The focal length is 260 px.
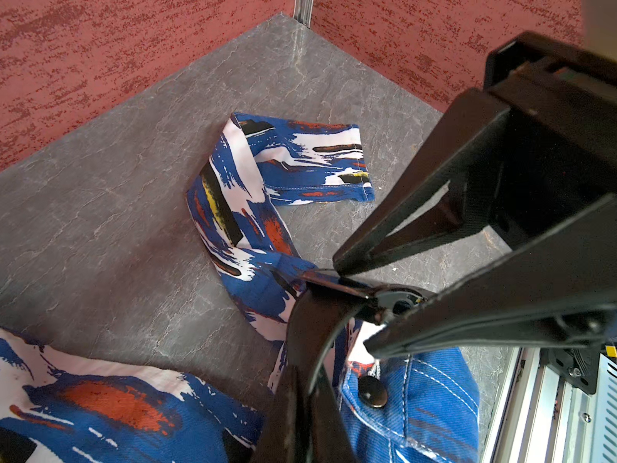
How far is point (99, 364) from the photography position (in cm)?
28.4

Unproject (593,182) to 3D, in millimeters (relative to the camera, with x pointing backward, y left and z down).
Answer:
(-77, -82, -13)

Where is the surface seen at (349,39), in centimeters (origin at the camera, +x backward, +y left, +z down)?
(-67.0, -10.6, -46.4)

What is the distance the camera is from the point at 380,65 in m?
0.665

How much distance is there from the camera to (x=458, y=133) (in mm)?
97

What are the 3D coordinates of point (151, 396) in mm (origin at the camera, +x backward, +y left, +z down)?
(-259, 158, 155)

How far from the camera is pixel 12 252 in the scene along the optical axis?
0.316 meters

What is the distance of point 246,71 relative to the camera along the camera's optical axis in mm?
532

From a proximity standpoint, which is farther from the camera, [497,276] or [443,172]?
[443,172]

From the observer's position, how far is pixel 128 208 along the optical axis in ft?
1.205

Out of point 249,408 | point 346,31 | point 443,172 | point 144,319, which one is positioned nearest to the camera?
point 443,172

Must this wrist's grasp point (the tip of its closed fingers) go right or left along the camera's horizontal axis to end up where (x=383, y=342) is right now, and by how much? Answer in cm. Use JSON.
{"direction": "right", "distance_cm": 2.9}

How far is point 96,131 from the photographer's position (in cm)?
41.0

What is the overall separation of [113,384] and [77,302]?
11.6cm

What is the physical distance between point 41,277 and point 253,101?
407mm

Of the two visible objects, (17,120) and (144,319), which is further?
(17,120)

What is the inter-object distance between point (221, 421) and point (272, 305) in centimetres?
12.2

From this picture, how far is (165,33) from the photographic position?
17.61 inches

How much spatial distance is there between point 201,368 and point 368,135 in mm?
460

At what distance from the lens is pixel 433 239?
12.8 centimetres

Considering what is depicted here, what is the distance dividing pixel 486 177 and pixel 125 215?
41.7cm

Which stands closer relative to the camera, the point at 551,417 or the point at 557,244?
the point at 557,244

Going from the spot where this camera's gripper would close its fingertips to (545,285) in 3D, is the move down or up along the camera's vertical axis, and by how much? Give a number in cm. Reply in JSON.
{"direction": "up", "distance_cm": 3.7}

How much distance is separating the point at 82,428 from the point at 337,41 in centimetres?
83.6

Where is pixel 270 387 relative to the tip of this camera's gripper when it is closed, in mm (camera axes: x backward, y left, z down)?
(-211, 43, 123)

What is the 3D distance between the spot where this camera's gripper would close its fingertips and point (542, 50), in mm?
141

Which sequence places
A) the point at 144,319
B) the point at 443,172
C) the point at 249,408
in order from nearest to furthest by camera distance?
the point at 443,172
the point at 249,408
the point at 144,319
